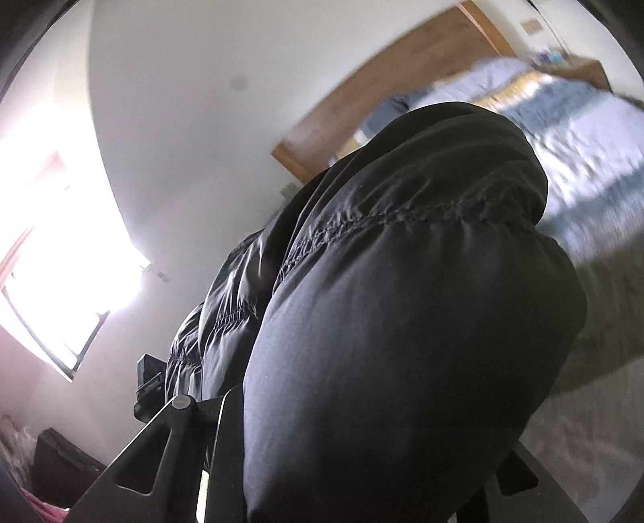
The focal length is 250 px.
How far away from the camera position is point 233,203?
1812 mm

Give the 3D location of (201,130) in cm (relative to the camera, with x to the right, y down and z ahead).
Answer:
(-89.8, -103.2, 141.3)

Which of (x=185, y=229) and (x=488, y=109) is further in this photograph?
(x=185, y=229)

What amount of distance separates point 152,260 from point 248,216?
848mm

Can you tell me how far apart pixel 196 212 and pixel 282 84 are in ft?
3.580

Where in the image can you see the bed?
(584, 153)

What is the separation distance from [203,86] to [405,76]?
1.320 metres

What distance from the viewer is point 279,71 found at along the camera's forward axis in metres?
1.239

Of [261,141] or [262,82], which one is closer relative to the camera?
[262,82]

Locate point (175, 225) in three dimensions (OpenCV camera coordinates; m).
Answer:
(-1.031, -0.334, 1.468)

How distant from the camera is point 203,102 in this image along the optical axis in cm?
127.9

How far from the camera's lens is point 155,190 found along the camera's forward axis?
1.367 m

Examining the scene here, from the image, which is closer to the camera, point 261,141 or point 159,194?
point 159,194

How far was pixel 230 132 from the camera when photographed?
1.589 meters

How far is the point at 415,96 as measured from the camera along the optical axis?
1095 millimetres

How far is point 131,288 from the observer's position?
3.936 feet

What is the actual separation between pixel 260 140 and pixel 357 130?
29.89 inches

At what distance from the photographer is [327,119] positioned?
143.5 cm

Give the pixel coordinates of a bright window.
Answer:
(52, 262)
